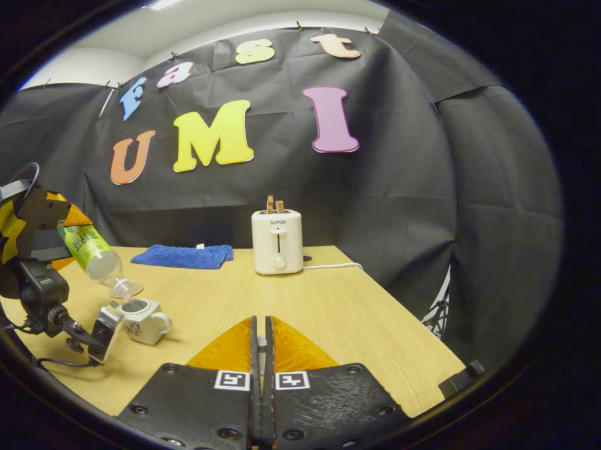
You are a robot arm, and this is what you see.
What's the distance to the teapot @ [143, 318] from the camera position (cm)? I'd say 16.7 cm.
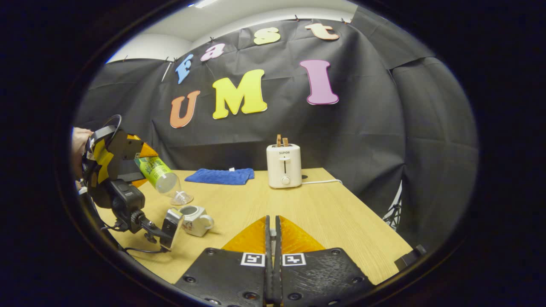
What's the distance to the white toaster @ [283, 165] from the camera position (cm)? I'd say 49.7 cm.
